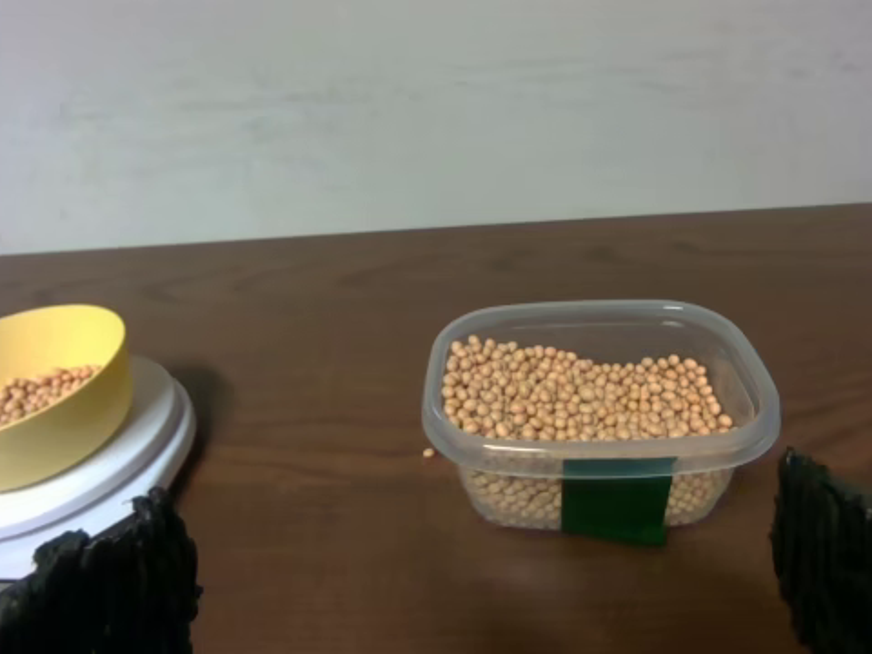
- What lateral correction lines the TCP up with the bowl at (53, 336)?
[a] right by 0.250 metres
[b] left by 0.250 metres
- b
- what depth is the bowl at (53, 336) at
[a] 0.356 metres
[b] 0.193 metres
- a
